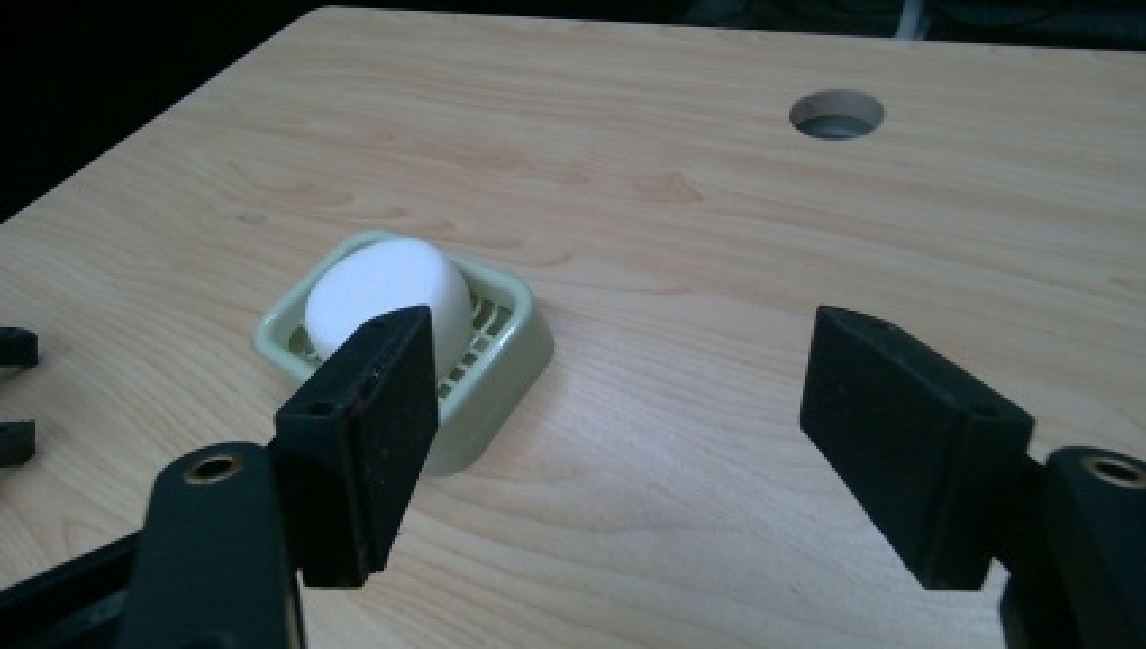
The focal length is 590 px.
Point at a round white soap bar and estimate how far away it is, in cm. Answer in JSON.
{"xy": [393, 277], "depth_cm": 24.2}
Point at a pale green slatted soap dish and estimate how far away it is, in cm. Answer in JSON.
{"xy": [490, 377], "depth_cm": 23.1}
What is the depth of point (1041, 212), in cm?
26.0
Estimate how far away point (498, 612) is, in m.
0.20
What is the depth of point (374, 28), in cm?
54.6
